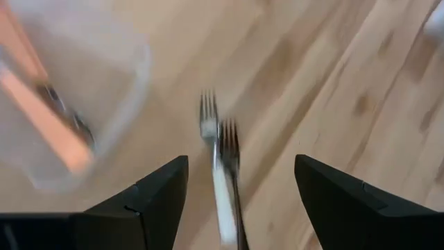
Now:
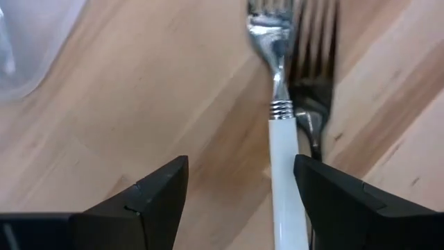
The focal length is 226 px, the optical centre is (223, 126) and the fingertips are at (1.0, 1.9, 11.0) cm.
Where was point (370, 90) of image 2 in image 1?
[254, 153]
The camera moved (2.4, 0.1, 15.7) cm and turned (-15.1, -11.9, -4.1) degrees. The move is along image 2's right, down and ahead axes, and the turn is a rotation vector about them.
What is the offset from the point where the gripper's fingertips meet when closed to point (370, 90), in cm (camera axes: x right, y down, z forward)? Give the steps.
In image 1: (254, 153)
Lens distortion: small
With the camera's turn undone = (254, 153) rotated by (15.1, 11.9, 4.1) degrees = (304, 97)
Parallax in x = 304 - 370 = -66 px
Pixels from centre = 304 - 223 = 81 px
Depth = (focal length * move right - pixels from centre * move ahead) / parallax = (226 * 2.4 - 81 * 15.7) / (-66) = (542.4 - 1271.7) / (-66) = -729.3 / (-66) = 11.0 cm
Right of the camera ≈ 7.3 cm
Down from the camera ≈ -1.8 cm
Offset = (right, down, depth) - fingertips = (7.3, -1.8, 11.0) - (1.0, 1.9, 11.0) = (6.3, -3.7, 0.0) cm
Would the fingertips close on that exact spot? no
